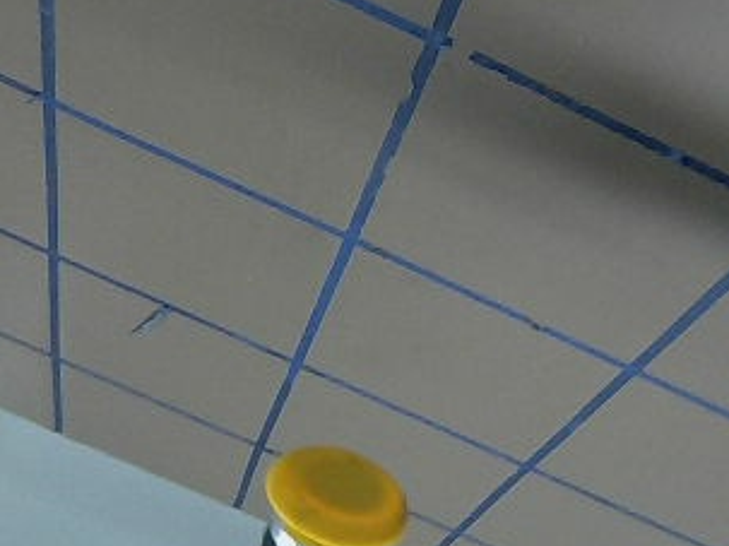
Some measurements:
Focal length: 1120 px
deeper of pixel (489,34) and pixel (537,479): pixel (537,479)
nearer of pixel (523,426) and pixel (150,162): pixel (150,162)
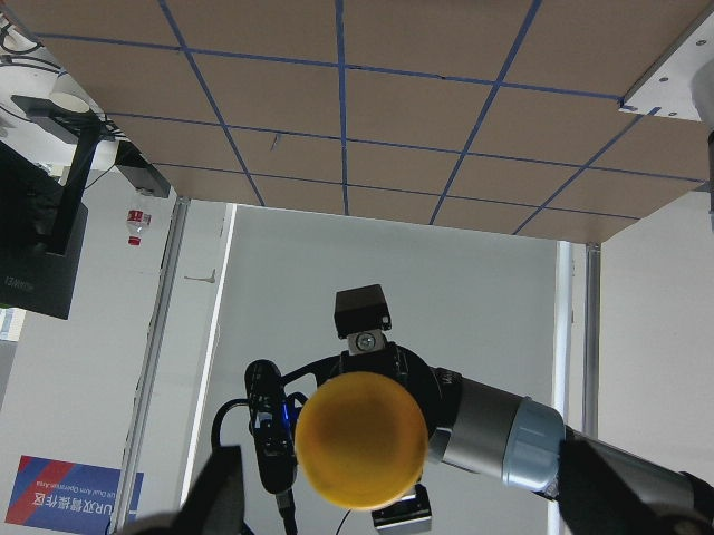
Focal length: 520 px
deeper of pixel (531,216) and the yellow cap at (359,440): pixel (531,216)
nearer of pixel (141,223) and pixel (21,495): pixel (141,223)
